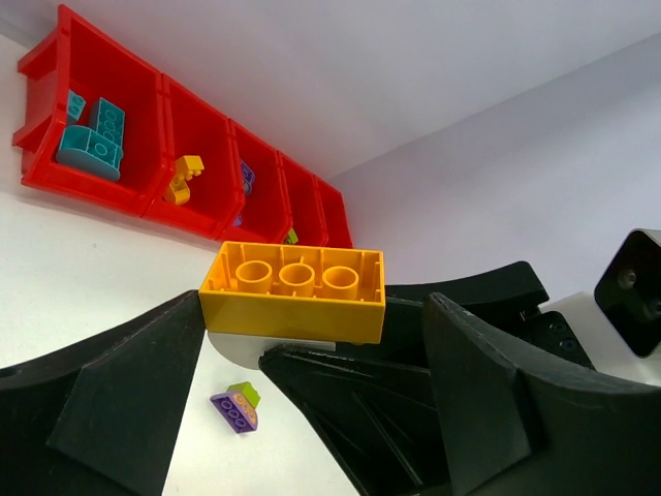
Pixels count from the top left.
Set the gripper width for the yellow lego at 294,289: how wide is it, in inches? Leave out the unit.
1.3
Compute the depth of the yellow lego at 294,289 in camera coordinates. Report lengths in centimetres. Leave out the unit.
13.4
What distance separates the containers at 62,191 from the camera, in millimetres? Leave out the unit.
381
